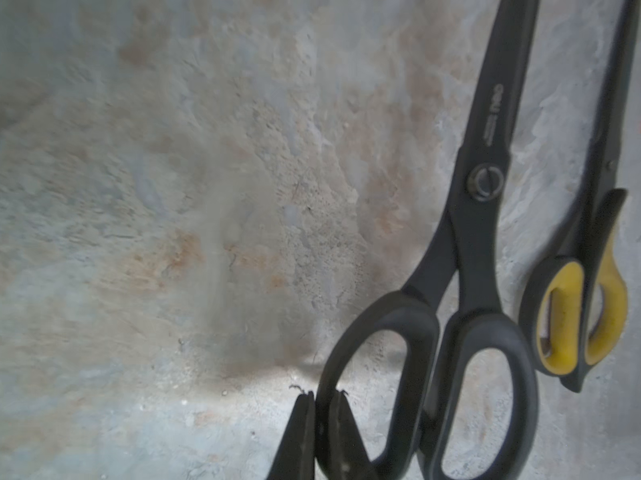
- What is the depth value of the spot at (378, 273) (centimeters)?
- That's 10.7 centimeters.
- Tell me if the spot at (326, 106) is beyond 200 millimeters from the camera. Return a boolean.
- false
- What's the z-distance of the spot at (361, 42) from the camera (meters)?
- 0.093 meters from the camera.
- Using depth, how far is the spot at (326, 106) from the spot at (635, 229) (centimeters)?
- I get 16.7 centimeters.
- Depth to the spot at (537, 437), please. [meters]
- 0.142 meters.
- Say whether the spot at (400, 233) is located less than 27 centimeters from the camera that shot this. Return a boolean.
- true
